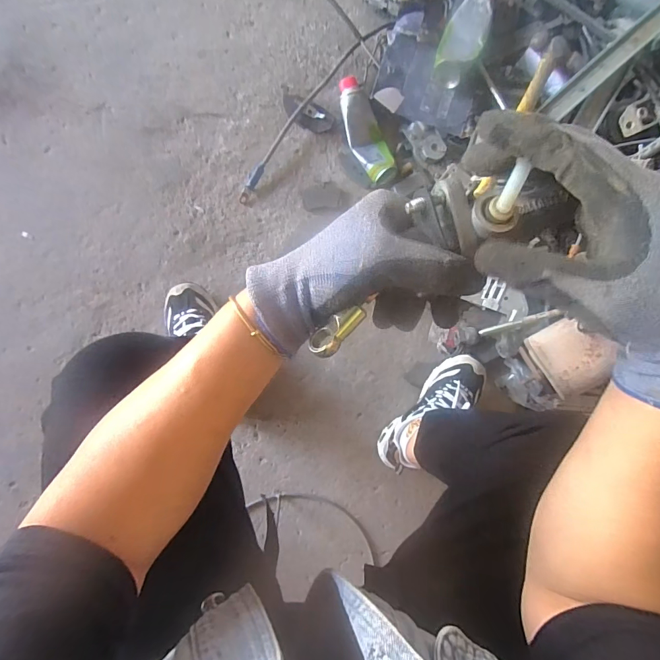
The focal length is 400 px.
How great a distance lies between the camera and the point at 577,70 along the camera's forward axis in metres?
0.727

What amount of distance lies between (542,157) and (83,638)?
1.091ft

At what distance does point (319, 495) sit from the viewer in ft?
2.672

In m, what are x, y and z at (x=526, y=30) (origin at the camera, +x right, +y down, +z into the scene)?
(0.368, -0.560, 0.752)

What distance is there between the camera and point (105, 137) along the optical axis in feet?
2.533

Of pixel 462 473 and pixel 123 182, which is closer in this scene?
pixel 462 473

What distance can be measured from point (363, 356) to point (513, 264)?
2.048 feet

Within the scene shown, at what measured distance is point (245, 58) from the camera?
0.790 meters

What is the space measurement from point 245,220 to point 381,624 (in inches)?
28.08

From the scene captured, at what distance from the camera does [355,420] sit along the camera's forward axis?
81.9 centimetres

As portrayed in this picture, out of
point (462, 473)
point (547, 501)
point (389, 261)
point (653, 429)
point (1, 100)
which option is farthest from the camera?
point (1, 100)

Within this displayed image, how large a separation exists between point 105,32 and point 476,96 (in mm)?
706

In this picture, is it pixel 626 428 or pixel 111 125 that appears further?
pixel 111 125

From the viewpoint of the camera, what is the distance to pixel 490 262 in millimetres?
205

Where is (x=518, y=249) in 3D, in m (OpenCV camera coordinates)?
(0.093, -0.040, 0.198)

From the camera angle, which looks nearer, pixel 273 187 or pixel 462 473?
pixel 462 473

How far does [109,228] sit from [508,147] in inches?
30.32

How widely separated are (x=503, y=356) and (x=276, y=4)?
82.6 cm

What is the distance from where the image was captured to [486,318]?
821 mm

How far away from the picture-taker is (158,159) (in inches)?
30.69

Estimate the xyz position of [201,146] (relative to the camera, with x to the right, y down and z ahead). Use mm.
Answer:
(-248, -356, 786)

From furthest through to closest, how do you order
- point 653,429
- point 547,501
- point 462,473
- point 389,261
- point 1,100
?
point 1,100 → point 462,473 → point 547,501 → point 653,429 → point 389,261

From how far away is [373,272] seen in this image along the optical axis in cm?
21.4
